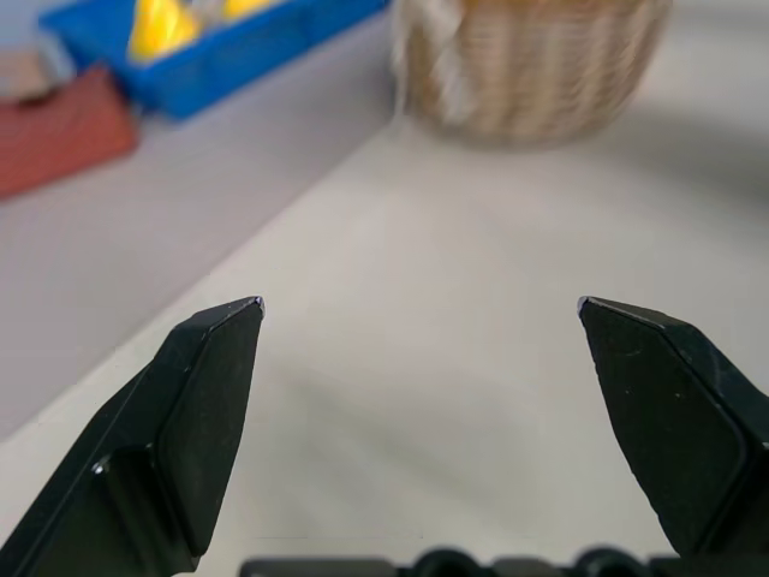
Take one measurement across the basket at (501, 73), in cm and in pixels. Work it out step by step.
True span ≈ 17.8 cm
Endpoints: (393, 73), (643, 73)
Apparent span = 643 - 393 = 250 px
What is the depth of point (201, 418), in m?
0.069
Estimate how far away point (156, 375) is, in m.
0.067
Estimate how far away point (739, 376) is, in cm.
6.8
